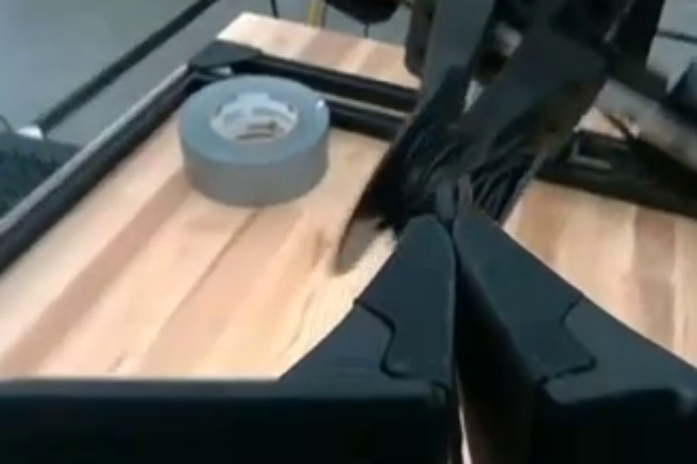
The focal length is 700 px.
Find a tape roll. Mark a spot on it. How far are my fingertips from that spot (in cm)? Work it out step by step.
Where the fingertips would meet: at (441, 251), depth: about 11.0 cm
Tape roll: at (255, 120), depth: about 63.1 cm
Ahead = object depth - fingertip depth = 63.1 - 11.0 = 52.1 cm
Right of the fingertips: about -12.1 cm
Down from the fingertips: about -2.8 cm
Total distance = sqrt(ahead^2 + right^2 + down^2) = sqrt(52.1^2 + (-12.1)^2 + (-2.8)^2) = 53.6 cm
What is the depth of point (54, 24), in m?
2.298
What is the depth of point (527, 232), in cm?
59.7
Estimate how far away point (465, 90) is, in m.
0.238
